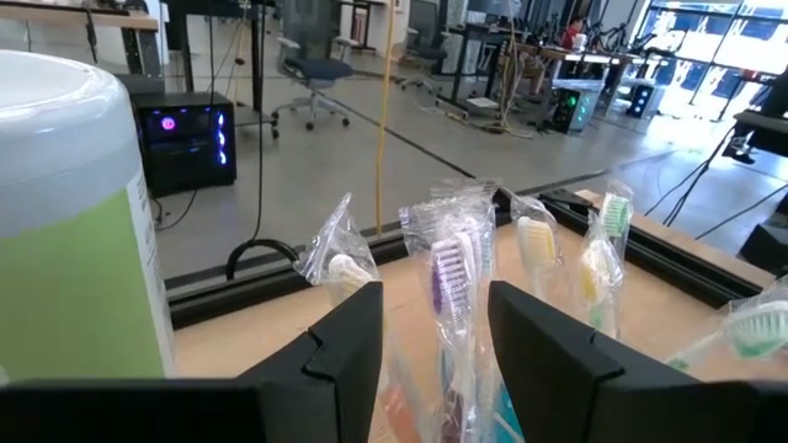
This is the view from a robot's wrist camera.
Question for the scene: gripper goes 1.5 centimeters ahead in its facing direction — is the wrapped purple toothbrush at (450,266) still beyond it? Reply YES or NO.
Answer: YES.
